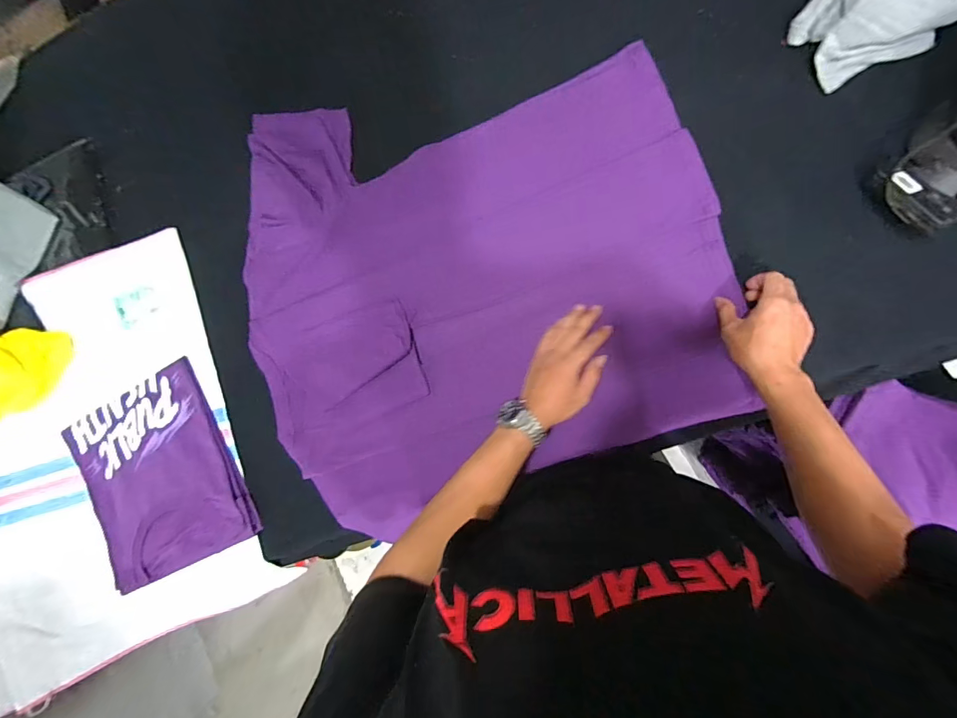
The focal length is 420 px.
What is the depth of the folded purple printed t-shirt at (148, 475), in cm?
72.0
